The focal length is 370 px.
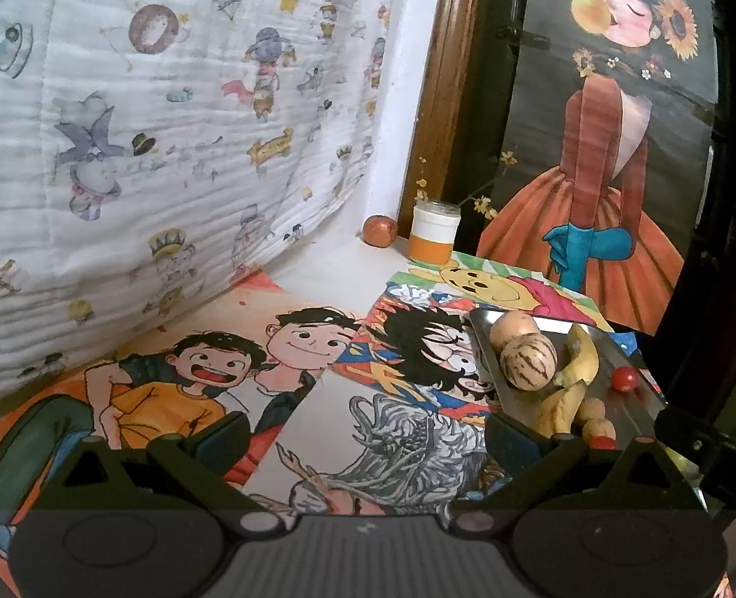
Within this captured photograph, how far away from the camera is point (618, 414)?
0.280 m

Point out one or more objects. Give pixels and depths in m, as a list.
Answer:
- reddish apple [380, 231]: 0.663 m
- orange-and-white jar [434, 232]: 0.607 m
- banana [580, 364]: 0.312 m
- printed quilt [141, 156]: 0.183 m
- striped melons [528, 364]: 0.287 m
- tomato [623, 379]: 0.310 m

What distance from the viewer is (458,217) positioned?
0.604 meters

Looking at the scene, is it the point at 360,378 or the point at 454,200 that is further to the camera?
the point at 454,200

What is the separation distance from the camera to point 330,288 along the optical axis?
1.478ft

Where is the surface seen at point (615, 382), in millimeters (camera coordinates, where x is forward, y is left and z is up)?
(315, -259, -83)

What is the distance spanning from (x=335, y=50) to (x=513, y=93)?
0.609m

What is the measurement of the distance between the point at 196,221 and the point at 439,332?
0.262 meters

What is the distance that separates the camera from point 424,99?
2.080 ft

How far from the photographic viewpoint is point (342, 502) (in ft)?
0.550

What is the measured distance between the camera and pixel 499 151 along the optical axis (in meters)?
0.815

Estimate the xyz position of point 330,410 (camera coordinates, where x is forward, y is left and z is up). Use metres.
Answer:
(0.230, 0.024, -0.072)

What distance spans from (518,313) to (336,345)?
182 mm

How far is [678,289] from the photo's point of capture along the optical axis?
2.488 feet

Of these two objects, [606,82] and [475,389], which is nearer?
[475,389]

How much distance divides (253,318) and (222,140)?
0.167 m

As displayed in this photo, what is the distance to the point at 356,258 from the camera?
1.922 ft

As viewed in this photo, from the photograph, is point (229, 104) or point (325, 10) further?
point (325, 10)
